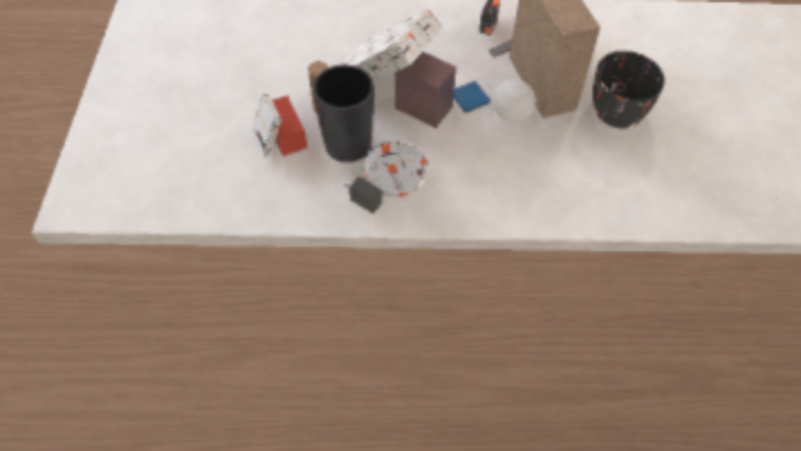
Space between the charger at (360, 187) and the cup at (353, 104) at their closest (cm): 4.2 centimetres
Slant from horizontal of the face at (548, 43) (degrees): 89°
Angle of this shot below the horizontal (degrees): 58°
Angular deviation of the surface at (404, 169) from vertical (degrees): 89°
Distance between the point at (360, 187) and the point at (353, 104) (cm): 14.1 centimetres
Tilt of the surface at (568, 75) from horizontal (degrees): 90°
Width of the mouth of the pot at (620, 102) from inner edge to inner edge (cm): 10.2 centimetres
